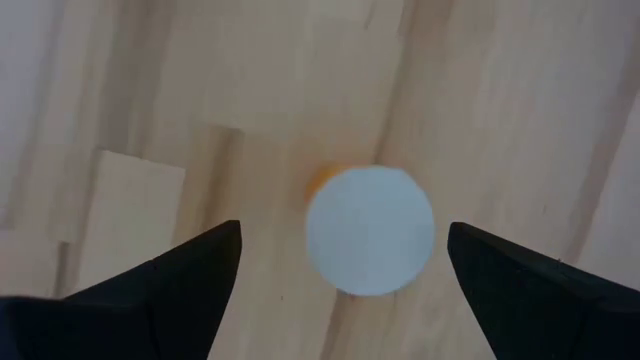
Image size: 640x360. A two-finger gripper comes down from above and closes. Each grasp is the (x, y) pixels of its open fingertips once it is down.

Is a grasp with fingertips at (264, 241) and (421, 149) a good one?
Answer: Yes

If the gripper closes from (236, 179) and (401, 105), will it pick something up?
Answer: No

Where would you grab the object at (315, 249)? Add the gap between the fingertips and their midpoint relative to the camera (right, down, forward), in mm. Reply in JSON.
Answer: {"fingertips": [[295, 266], [412, 161]], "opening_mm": 67, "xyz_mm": [13, 13, 138]}

